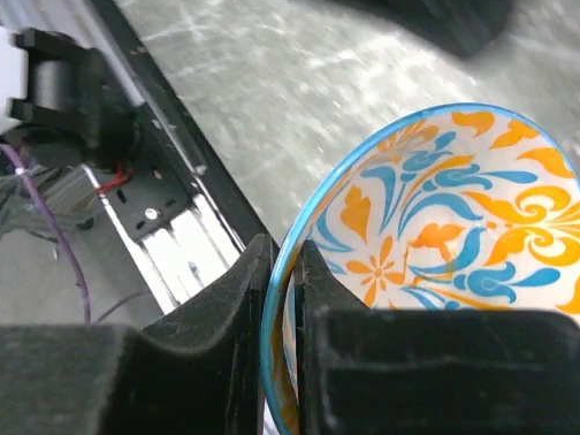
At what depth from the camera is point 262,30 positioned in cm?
43.3

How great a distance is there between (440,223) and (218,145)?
11.82 inches

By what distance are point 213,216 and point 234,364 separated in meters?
0.360

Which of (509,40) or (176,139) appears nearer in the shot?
(509,40)

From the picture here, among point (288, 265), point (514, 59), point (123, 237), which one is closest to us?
point (288, 265)

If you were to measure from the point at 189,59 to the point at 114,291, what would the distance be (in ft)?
3.323

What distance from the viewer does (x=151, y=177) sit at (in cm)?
43.2

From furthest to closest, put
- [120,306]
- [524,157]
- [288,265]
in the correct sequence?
1. [120,306]
2. [524,157]
3. [288,265]

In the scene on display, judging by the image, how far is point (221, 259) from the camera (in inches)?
16.42

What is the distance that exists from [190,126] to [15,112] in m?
0.169

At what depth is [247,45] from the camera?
0.435 m

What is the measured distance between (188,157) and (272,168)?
0.086 metres

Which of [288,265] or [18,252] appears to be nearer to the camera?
[288,265]

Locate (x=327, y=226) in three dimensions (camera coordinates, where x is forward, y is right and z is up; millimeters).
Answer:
(150, 12, -3)

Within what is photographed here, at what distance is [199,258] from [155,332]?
351mm

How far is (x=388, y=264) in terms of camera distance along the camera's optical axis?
6.65 inches

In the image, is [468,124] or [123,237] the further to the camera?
[123,237]

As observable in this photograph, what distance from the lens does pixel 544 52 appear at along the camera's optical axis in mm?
377

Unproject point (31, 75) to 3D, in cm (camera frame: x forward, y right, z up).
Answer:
(30.4, -17.5, 9.6)

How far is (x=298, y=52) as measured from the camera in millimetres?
423

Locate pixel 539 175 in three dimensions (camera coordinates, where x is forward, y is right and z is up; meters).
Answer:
(0.146, 0.083, 0.014)

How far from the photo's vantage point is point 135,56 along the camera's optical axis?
0.460 m

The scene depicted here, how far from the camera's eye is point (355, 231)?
0.159 m
